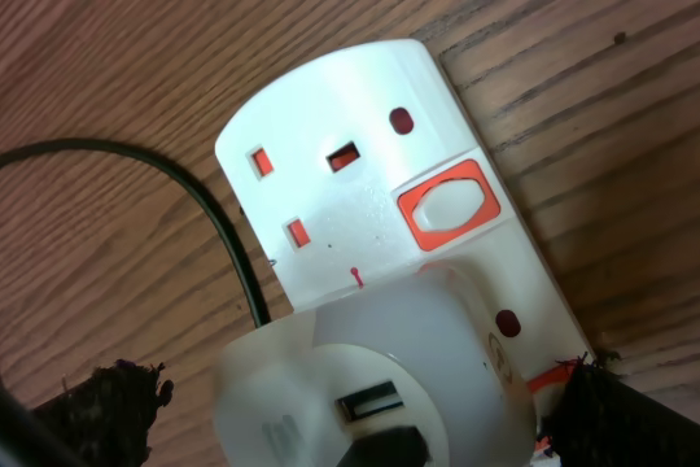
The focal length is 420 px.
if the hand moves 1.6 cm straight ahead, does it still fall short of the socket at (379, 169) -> Yep
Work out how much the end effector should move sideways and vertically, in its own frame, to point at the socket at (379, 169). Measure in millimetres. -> Right 4 mm; up 42 mm
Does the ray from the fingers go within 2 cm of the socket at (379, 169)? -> Nope
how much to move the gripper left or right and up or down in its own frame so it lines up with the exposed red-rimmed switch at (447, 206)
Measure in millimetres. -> Right 21 mm; up 34 mm
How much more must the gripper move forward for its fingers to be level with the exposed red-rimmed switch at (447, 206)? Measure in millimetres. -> Approximately 23 mm
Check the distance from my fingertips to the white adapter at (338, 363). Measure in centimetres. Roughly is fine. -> Approximately 2 cm
